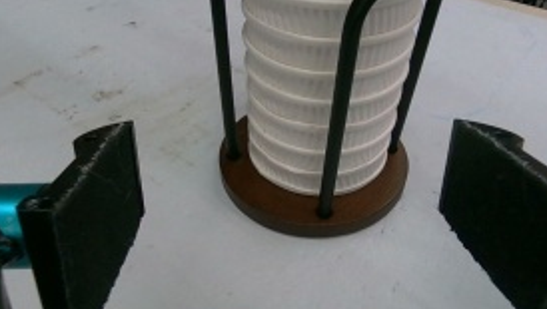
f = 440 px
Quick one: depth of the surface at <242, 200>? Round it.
22 centimetres
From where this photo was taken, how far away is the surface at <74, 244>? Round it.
7 centimetres
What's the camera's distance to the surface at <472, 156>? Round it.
10 centimetres
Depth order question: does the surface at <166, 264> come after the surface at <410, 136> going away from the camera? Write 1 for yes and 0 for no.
0
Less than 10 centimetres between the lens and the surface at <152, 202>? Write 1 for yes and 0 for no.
0
